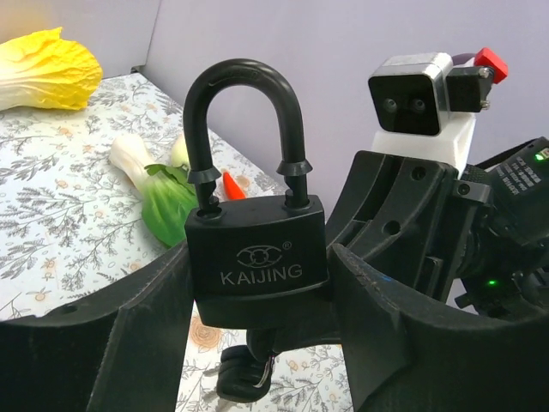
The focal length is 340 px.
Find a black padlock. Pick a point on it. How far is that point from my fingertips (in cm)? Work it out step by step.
Where the fingertips would meet: at (264, 249), depth ≈ 14.9 cm
Black padlock: at (258, 248), depth ≈ 12.1 cm
Ahead = object depth - fingertip depth = 12.1 - 14.9 = -2.8 cm
Right of the fingertips ≈ -0.2 cm
Down from the fingertips ≈ -0.4 cm
Total distance = √(ahead² + right² + down²) = √((-2.8)² + (-0.2)² + (-0.4)²) = 2.8 cm
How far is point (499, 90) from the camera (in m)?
0.517
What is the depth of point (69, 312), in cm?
7.2
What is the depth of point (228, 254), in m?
0.123
